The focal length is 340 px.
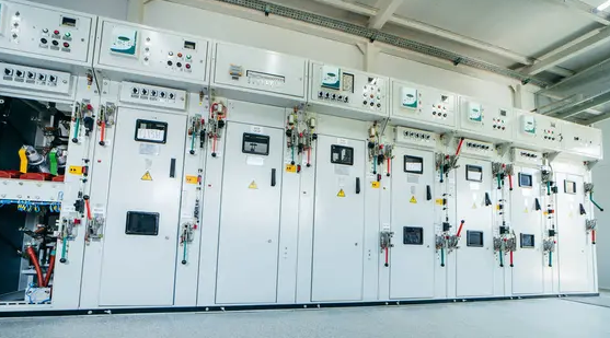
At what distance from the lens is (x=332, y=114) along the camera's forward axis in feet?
13.9

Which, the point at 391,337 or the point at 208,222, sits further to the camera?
the point at 208,222

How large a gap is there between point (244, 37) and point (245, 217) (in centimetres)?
269

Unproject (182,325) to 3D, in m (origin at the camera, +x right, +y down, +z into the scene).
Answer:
(-1.10, 1.40, 2.97)

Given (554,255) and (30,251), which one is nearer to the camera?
(30,251)

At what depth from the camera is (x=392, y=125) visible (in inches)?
181

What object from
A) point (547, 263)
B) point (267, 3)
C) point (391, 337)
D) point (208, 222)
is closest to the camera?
point (391, 337)

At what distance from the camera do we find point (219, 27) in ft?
15.5

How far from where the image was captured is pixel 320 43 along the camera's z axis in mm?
5287

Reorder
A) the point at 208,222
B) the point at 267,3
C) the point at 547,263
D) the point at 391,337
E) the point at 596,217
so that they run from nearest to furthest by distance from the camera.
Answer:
1. the point at 391,337
2. the point at 208,222
3. the point at 267,3
4. the point at 547,263
5. the point at 596,217

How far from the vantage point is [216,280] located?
11.5 ft

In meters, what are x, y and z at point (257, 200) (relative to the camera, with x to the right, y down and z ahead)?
(-0.54, 0.36, 3.79)

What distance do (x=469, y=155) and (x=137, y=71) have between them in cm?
458

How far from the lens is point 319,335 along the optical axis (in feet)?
9.51

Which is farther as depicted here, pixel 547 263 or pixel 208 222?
pixel 547 263

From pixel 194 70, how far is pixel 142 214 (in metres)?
1.58

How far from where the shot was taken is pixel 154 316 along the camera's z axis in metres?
3.19

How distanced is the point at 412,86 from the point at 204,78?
8.84 ft

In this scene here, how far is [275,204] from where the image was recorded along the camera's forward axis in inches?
152

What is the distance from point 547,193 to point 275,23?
17.0 feet

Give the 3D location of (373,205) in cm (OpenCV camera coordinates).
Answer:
(88, 46, 434)

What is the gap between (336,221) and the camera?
411 cm

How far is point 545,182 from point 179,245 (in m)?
5.79
